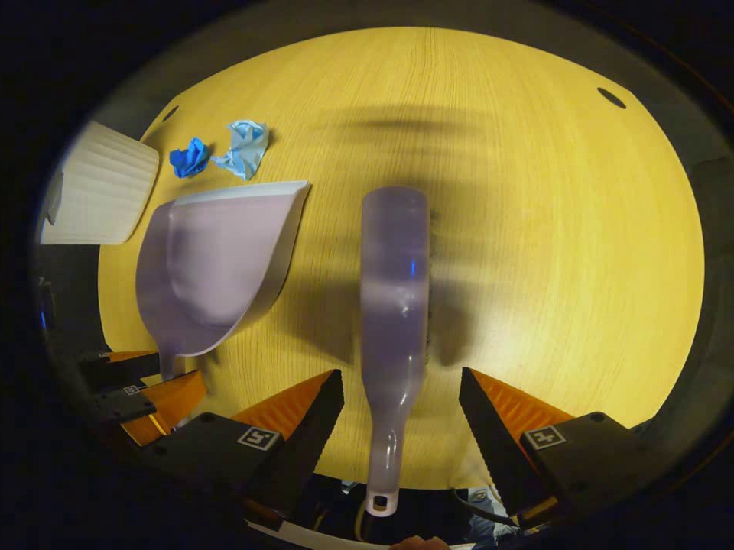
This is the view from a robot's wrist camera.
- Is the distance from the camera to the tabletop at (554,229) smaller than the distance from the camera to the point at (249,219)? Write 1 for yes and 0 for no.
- 1
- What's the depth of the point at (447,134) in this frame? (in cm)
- Approximately 15.5 cm
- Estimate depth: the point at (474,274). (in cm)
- Approximately 15.6 cm
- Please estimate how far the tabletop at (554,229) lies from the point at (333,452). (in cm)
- Approximately 31.0 cm
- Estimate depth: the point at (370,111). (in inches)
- Approximately 6.6 in
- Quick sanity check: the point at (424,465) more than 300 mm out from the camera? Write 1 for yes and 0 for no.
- 0
